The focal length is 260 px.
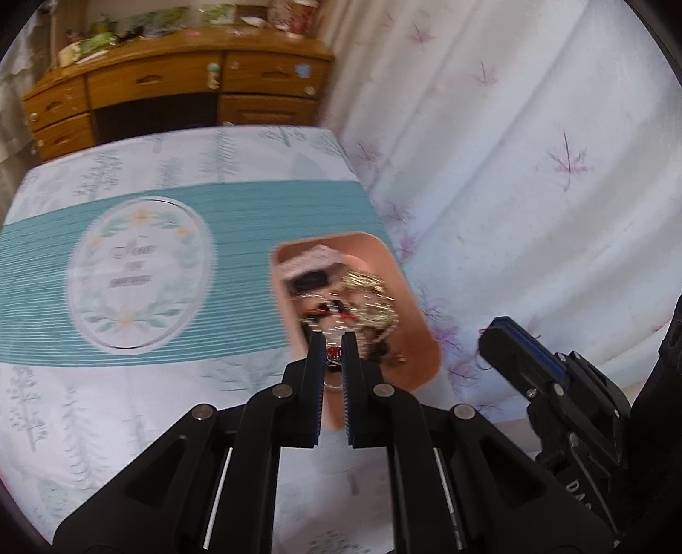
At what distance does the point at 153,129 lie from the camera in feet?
2.179

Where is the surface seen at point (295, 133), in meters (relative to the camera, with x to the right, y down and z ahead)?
(-0.071, -0.251, 0.437)

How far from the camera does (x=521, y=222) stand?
0.910 feet

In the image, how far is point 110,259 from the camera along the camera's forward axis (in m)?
0.225

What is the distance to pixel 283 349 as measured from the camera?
248 mm

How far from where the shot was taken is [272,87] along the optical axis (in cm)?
70.2

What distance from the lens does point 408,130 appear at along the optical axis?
0.443 m

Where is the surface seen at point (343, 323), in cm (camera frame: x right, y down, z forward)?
(0.9, 5.5, 26.4)

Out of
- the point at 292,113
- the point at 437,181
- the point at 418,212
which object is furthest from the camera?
the point at 292,113

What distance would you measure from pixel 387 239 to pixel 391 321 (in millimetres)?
137

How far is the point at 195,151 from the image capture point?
346mm

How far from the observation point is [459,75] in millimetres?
312

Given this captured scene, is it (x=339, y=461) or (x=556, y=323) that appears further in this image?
(x=556, y=323)

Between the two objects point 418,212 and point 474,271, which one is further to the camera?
point 418,212

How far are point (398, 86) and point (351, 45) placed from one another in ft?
1.021

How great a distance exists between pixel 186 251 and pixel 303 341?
0.564 ft

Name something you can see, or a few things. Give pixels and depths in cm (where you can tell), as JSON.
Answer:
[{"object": "pink tray", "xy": [420, 328], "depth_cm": 26.4}, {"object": "white flowered curtain", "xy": [533, 171], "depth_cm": 24.0}, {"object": "oval emblem", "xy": [141, 273], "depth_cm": 23.3}, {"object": "gold chain", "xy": [371, 298]}]

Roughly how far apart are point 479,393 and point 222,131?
658 millimetres
